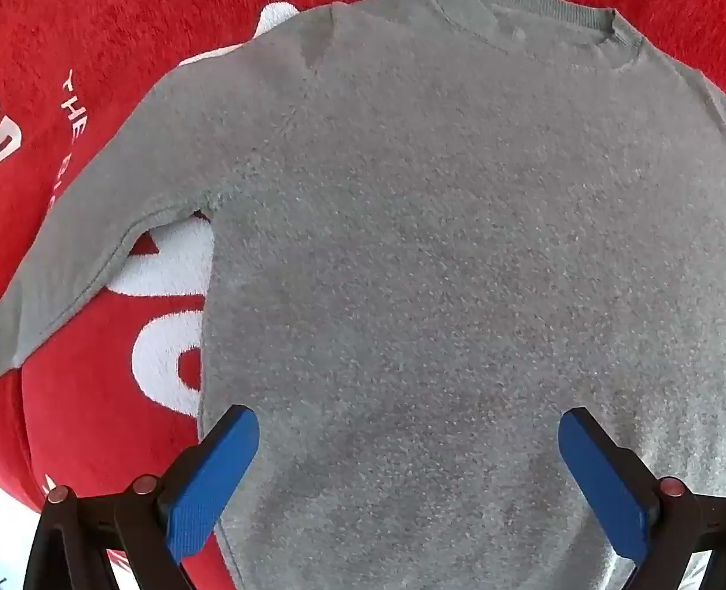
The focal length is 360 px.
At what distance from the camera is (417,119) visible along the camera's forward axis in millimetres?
174

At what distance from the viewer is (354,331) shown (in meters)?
0.153

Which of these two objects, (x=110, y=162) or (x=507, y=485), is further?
(x=110, y=162)

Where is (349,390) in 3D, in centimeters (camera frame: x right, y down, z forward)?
(-0.6, 4.0, 14.8)

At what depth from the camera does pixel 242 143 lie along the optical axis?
18.3cm

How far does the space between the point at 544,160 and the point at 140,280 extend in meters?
0.240

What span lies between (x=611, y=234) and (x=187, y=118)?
25.8 cm

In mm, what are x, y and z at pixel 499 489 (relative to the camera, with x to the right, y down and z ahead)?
(54, 80, 123)

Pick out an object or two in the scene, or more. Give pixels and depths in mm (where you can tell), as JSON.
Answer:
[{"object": "red blanket", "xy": [112, 23]}, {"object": "grey sweater", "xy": [462, 285], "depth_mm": 151}]

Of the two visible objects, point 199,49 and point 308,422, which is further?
point 199,49

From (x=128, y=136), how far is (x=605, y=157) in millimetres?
314

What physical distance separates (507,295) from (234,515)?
16.5 cm

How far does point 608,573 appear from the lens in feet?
0.325

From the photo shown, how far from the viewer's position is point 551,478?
0.392 ft

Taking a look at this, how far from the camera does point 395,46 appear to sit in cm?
18.9

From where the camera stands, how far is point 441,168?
166mm

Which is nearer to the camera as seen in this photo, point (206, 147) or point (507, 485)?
point (507, 485)

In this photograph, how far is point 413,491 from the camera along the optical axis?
5.22 inches
